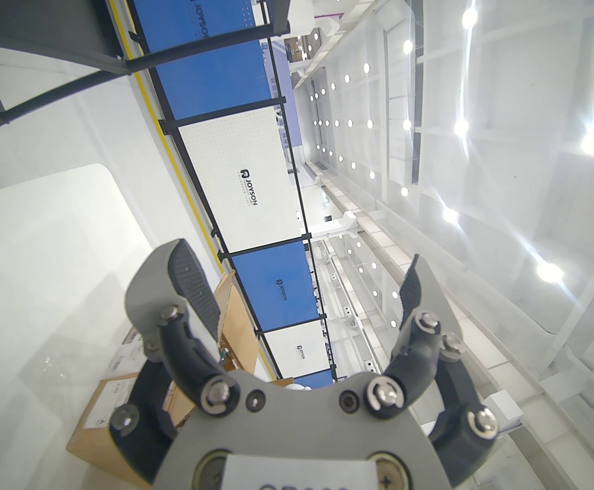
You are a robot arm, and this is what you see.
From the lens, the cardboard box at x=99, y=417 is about 30.0 cm away.
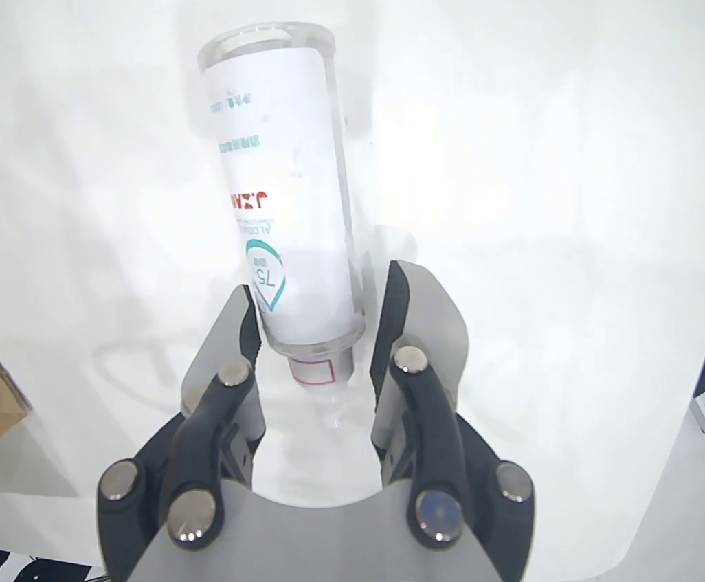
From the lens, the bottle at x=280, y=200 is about 9.4 cm away.
